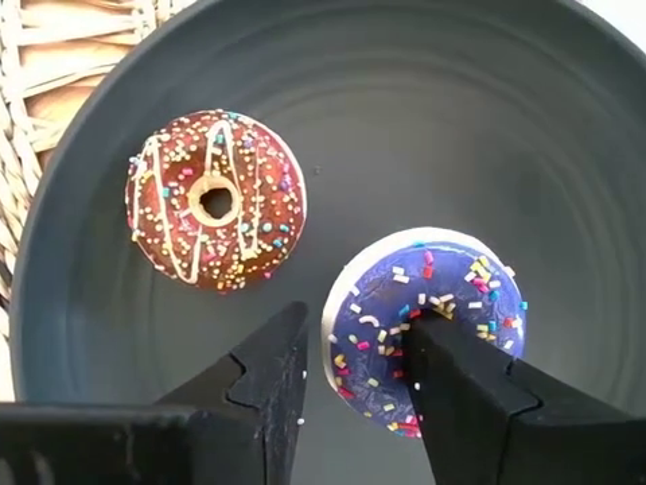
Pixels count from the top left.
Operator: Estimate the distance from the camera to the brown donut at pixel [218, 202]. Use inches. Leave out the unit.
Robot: 4.7
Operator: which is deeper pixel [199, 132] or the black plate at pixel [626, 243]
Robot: black plate at pixel [626, 243]
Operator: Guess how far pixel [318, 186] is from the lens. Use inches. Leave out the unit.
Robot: 5.2
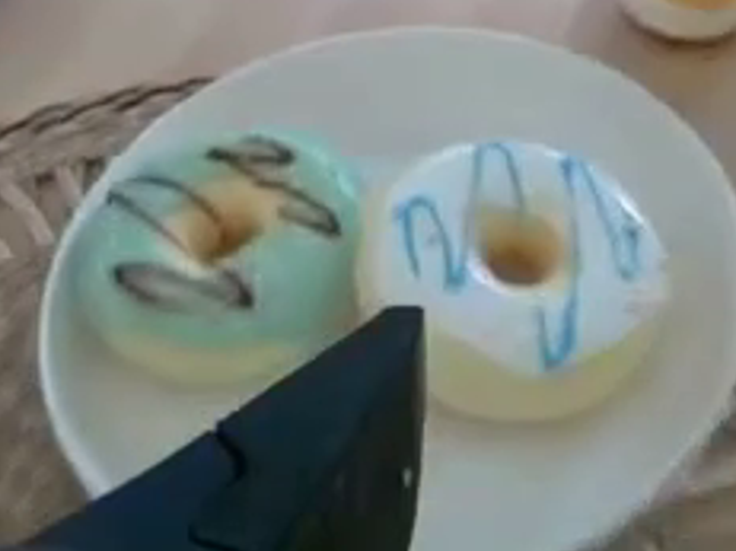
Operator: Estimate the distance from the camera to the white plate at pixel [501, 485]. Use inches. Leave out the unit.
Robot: 10.4
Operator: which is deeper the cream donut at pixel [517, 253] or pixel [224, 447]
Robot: cream donut at pixel [517, 253]
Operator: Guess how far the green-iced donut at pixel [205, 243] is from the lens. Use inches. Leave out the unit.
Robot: 11.8
